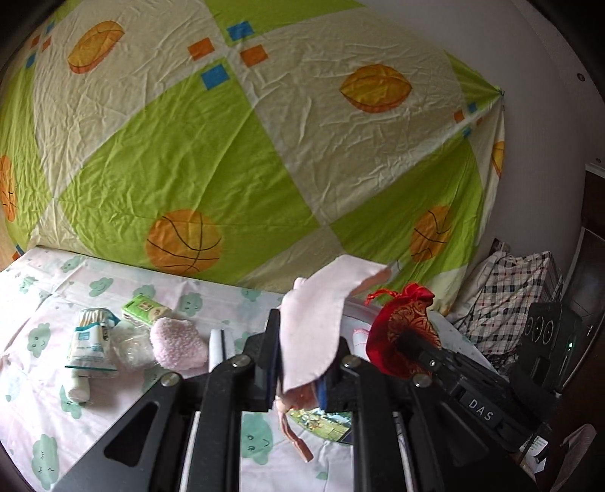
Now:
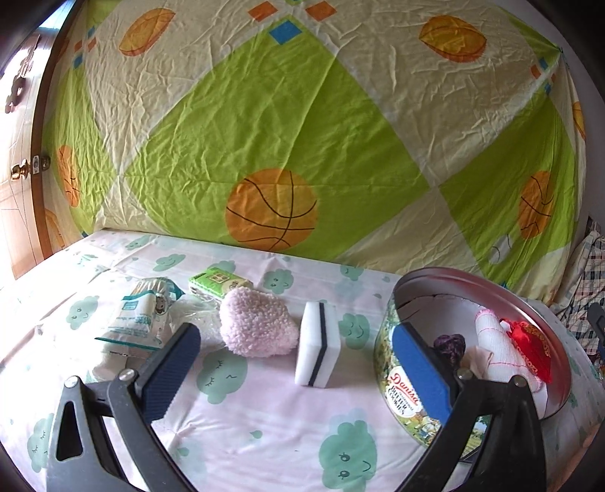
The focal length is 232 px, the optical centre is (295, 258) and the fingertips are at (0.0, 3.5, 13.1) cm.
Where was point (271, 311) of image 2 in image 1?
[187, 336]
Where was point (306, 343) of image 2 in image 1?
[212, 361]
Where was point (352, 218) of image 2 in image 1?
[251, 251]
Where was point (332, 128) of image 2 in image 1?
[238, 176]
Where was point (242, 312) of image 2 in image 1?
[167, 338]
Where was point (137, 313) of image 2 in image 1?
[91, 343]
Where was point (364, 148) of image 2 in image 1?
[264, 195]
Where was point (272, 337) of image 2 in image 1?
[189, 356]
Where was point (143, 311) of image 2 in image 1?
[95, 341]
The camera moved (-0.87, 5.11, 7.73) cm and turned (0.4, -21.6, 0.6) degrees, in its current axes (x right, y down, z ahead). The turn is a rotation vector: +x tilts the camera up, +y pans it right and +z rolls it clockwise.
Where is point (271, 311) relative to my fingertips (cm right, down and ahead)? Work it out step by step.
In image 1: (187, 336)
Lens distortion: too large to triangulate
Estimated depth ≈ 21.5 cm
Right of the camera = (x - centre x) · depth / focal length = (271 - 295) · 21.5 / 232 = -2.2 cm
Down from the camera = (y - centre y) · depth / focal length = (311 - 258) · 21.5 / 232 = 4.9 cm
From the fingertips = (right, down, depth) - fingertips = (-2.2, 4.9, 21.5) - (0.0, 3.5, 13.1) = (-2.2, 1.4, 8.4) cm
If I closed now, would that point be between the fingertips? no
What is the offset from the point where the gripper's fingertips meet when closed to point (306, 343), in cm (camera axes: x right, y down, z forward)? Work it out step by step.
In image 1: (212, 361)
Lens distortion: too large to triangulate
Estimated depth ≈ 16.3 cm
Right of the camera ≈ 0.8 cm
Down from the camera ≈ 6.2 cm
From the fingertips = (right, down, depth) - fingertips = (0.8, 6.2, 16.3) - (0.0, 3.5, 13.1) = (0.8, 2.7, 3.2) cm
If I closed now, would that point be between the fingertips? no
